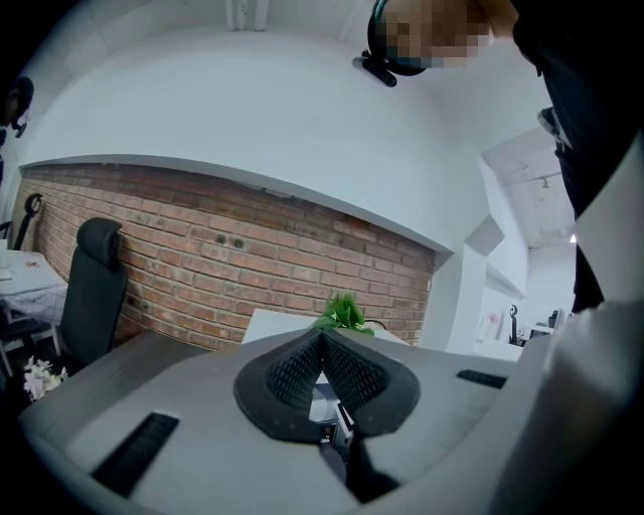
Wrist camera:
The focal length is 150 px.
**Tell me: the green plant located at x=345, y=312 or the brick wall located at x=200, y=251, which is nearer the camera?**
The green plant

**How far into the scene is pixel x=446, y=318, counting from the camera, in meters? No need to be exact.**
0.65 meters

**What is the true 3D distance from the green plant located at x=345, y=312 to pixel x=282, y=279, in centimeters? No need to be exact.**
32 centimeters

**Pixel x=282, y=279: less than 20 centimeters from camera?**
No

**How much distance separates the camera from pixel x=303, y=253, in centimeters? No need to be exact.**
58 centimeters

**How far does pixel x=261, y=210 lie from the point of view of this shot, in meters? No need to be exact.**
0.54 meters

